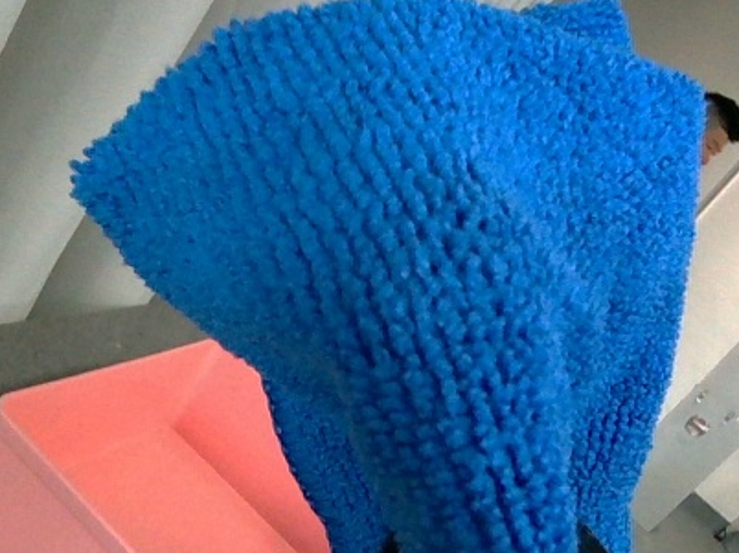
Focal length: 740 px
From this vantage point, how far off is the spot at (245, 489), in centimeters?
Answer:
It's 67.3 centimeters away.
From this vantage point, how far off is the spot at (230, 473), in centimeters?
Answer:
It's 67.8 centimeters away.
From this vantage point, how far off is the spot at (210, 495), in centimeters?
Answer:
It's 65.4 centimeters away.
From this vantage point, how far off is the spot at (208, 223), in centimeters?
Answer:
It's 7.4 centimeters away.
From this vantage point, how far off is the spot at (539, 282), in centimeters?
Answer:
It's 6.8 centimeters away.
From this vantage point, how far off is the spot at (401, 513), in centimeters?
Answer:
It's 6.6 centimeters away.
